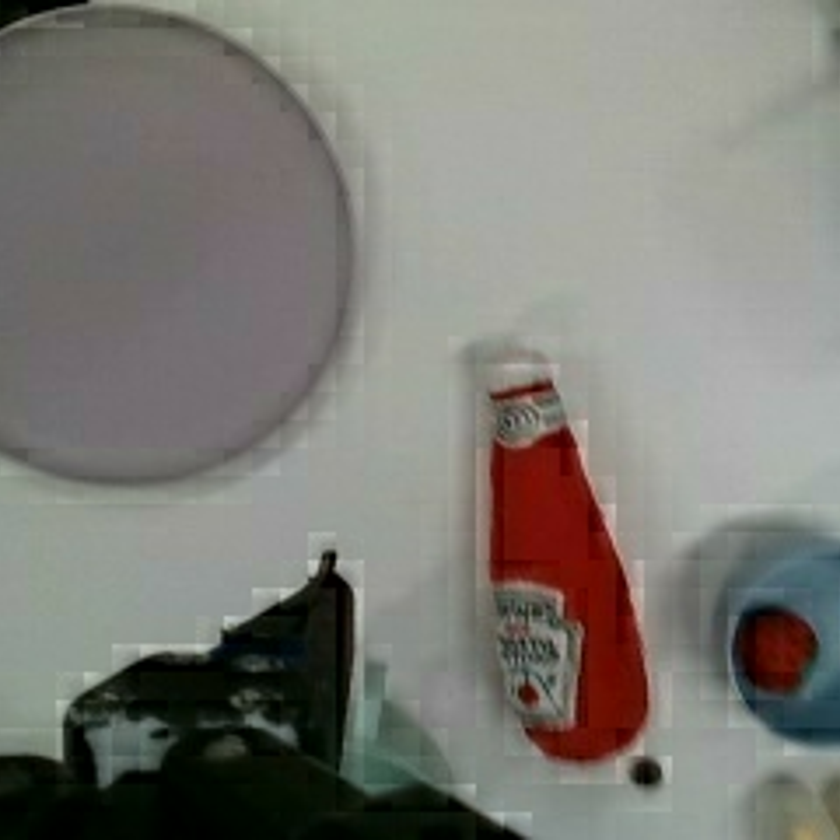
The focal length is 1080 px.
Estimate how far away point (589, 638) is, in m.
0.550
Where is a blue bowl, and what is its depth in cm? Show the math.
Position in the image: (806, 575)
Opposite edges: (805, 740), (815, 540)
Apparent span = √((815 - 805)² + (740 - 540)²) = 200 px
Physical span ≈ 10.4 cm
Distance = focal length · physical span / apparent span = 1080 · 10.4 / 200 = 56.2 cm
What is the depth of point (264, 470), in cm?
57.4
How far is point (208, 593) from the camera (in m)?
0.573
